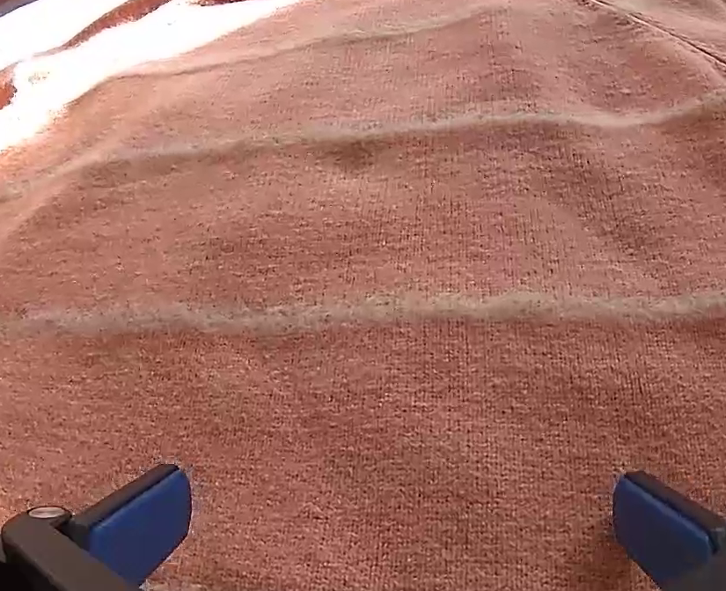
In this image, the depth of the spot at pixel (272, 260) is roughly 8.7 inches.
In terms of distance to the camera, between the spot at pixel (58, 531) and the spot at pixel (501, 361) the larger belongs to the spot at pixel (501, 361).
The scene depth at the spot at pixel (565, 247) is 7.9 inches.
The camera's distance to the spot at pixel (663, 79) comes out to 9.6 inches.
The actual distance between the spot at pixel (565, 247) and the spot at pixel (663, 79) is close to 4.2 inches.
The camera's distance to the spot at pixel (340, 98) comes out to 10.9 inches.
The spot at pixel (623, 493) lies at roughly 4.7 inches from the camera.
